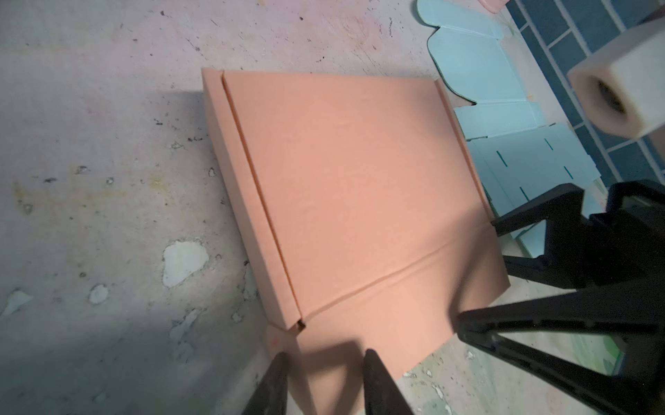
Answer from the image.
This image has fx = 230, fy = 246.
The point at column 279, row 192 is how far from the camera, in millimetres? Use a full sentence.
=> Seen from the camera, the point at column 279, row 192 lies at a depth of 94 millimetres.
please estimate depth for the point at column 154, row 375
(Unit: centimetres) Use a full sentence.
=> The camera is separated from the point at column 154, row 375 by 9.8 centimetres.
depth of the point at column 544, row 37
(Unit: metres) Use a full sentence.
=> The range from the camera to the point at column 544, row 37 is 0.473 metres.
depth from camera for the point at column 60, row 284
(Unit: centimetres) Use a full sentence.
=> The distance between the lens and the point at column 60, row 284 is 9.4 centimetres.
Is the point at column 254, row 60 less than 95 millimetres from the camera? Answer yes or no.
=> no
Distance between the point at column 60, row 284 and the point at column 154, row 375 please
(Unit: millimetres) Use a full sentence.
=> The actual distance between the point at column 60, row 284 and the point at column 154, row 375 is close to 51 millimetres.
